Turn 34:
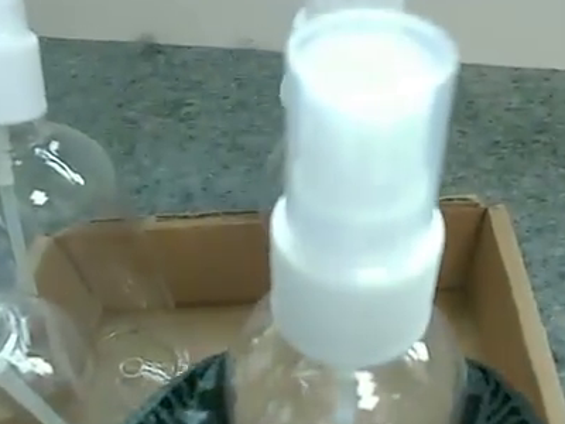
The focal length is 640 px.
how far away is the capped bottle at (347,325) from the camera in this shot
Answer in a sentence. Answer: The capped bottle at (347,325) appears at a camera distance of 3.3 inches.
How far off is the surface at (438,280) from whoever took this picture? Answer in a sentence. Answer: The estimated depth of the surface at (438,280) from the camera is 8.8 inches.
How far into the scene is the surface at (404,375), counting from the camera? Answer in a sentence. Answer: By my estimate, the surface at (404,375) is 3.6 inches from the camera.
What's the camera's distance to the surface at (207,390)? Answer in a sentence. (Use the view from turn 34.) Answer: The camera is separated from the surface at (207,390) by 4.1 inches.
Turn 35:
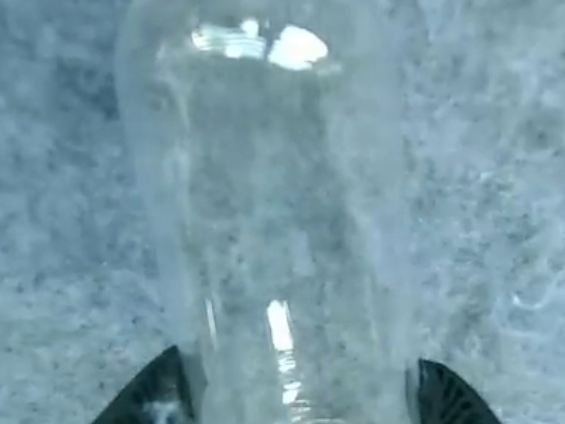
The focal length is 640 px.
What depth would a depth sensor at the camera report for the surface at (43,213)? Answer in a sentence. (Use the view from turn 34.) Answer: The estimated depth of the surface at (43,213) from the camera is 6.2 inches.
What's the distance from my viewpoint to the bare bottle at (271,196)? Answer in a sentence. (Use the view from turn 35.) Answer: By my estimate, the bare bottle at (271,196) is 4.5 inches from the camera.
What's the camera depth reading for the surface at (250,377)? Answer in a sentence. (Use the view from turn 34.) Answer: From the lens, the surface at (250,377) is about 4.0 inches away.
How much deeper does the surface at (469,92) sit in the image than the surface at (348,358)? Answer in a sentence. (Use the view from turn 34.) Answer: The distance from the camera to the surface at (469,92) exceeds that to the surface at (348,358) by 9.3 inches.
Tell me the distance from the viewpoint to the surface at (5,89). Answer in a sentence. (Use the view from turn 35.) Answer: The range from the camera to the surface at (5,89) is 4.7 inches.
